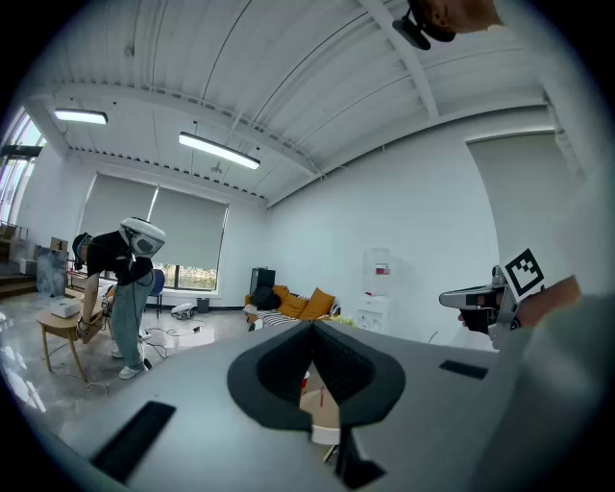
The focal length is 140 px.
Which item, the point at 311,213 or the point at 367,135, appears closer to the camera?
the point at 367,135

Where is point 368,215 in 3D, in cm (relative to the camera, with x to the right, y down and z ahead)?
(71.7, -40.6, 172.0)

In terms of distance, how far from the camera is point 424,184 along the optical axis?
49.13 inches

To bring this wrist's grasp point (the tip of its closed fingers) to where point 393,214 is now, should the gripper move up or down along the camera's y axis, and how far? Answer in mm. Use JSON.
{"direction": "up", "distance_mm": 430}

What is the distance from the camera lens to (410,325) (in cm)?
117.2

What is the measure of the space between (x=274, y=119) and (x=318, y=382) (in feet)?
9.845

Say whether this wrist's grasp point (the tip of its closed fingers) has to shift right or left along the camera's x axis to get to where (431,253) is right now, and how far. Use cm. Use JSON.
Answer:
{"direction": "right", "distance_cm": 114.0}

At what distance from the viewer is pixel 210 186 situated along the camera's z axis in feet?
9.065

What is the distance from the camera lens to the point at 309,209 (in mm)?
2566

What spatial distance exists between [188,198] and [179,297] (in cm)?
215.9

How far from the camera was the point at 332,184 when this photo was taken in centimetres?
224.9

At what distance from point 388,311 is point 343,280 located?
2.454 feet

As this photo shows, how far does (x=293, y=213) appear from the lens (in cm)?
292.7

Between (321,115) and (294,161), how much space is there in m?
0.787

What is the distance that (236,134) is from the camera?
1.451m

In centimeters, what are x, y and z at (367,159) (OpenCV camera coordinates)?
(81.0, -127.9, 181.7)

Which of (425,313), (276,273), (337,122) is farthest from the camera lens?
(276,273)

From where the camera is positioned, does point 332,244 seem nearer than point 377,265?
No

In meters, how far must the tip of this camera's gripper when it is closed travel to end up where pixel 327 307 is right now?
1.826

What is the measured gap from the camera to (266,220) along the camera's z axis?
3.804 m

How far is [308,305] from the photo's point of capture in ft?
6.462

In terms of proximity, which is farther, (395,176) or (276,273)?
(276,273)

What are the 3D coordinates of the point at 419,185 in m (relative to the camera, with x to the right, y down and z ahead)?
(1.168, -0.673, 1.287)

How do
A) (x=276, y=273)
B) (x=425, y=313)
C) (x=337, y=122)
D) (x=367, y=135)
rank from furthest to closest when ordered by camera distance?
1. (x=276, y=273)
2. (x=367, y=135)
3. (x=337, y=122)
4. (x=425, y=313)

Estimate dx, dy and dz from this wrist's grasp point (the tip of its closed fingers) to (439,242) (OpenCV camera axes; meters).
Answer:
(1.200, -0.107, 0.997)

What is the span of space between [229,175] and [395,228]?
316.8 centimetres

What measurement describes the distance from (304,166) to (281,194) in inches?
47.27
